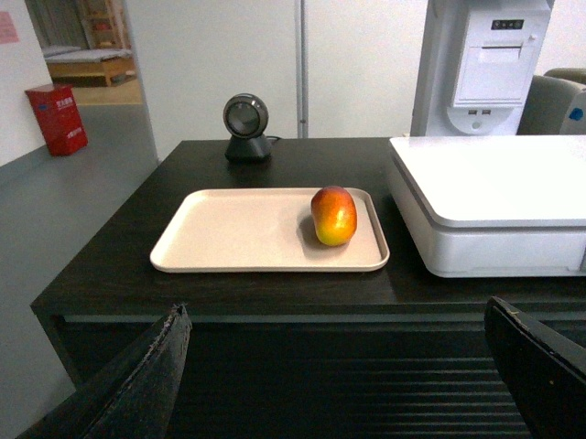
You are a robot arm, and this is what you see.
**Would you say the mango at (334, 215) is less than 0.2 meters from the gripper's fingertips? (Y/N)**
N

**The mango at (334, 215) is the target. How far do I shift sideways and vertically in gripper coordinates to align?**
0.034 meters right; 0.156 meters down

